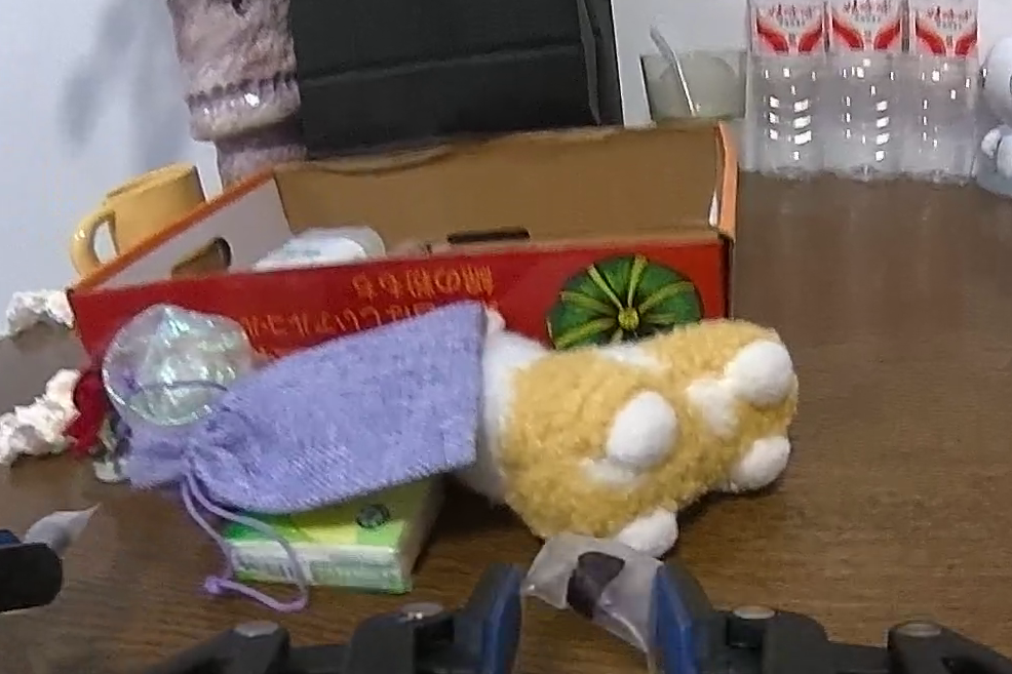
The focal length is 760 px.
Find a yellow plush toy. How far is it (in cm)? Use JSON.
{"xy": [648, 428], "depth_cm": 20.4}
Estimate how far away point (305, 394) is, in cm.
23.8
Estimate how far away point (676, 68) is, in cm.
57.9
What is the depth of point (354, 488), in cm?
21.1
